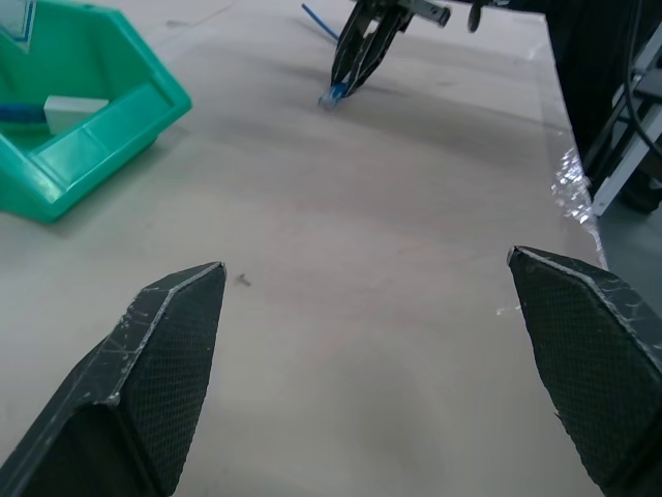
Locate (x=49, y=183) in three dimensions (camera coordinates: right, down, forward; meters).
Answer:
(-0.130, -0.031, 0.186)

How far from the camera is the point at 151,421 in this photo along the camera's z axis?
0.062 metres

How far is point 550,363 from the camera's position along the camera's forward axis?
0.082 meters

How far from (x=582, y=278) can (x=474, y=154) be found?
0.226 metres

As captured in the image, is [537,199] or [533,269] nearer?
[533,269]

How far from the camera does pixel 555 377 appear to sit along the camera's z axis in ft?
0.264

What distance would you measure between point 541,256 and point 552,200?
0.614 feet

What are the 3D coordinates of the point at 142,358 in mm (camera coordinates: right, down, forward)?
(-28, 16, 61)

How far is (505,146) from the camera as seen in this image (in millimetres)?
295

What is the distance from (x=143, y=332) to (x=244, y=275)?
0.122m

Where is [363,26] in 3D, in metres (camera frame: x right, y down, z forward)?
(0.024, -0.168, 0.304)

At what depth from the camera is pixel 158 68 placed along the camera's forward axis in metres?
0.241

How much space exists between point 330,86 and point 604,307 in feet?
1.020

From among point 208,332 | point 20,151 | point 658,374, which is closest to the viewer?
point 658,374

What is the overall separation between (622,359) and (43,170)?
8.80 inches

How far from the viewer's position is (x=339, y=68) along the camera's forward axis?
12.28 inches

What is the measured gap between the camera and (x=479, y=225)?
22.6cm

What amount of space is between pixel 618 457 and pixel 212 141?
10.32 inches

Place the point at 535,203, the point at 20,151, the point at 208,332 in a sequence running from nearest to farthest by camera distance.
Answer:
the point at 208,332
the point at 20,151
the point at 535,203

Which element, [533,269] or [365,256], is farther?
[365,256]

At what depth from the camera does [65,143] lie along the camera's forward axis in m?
0.197

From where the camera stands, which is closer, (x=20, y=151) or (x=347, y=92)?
(x=20, y=151)

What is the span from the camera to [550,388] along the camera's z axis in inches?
3.28
